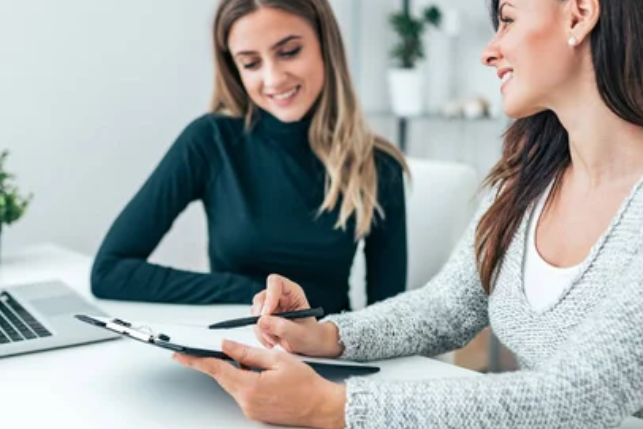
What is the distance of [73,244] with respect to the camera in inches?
113

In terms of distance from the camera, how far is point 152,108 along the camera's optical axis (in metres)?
3.01

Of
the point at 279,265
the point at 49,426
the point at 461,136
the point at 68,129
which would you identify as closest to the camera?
the point at 49,426

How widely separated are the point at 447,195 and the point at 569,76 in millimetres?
1049

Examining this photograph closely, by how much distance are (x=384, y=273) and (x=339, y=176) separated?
216 mm

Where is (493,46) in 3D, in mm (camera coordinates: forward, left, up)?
(1158, -219, 214)

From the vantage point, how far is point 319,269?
1.81 m

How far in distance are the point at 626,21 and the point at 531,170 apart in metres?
0.29

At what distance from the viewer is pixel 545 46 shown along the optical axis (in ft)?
3.61

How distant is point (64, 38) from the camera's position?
2757 mm

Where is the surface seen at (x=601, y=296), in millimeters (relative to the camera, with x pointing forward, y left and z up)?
(1059, -323, -95)

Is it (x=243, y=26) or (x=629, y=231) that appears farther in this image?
(x=243, y=26)

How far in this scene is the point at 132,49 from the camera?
115 inches

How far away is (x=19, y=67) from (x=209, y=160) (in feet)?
3.65

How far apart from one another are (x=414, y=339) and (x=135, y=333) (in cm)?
41

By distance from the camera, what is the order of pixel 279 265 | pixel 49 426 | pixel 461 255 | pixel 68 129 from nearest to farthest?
pixel 49 426 → pixel 461 255 → pixel 279 265 → pixel 68 129

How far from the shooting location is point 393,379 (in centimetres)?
116

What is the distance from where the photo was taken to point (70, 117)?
281 centimetres

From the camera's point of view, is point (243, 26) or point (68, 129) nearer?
point (243, 26)

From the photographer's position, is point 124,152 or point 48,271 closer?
point 48,271

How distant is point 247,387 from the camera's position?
95 cm

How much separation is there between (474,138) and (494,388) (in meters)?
2.88

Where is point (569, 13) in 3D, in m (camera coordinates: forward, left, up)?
(1.08, -0.29, 0.24)
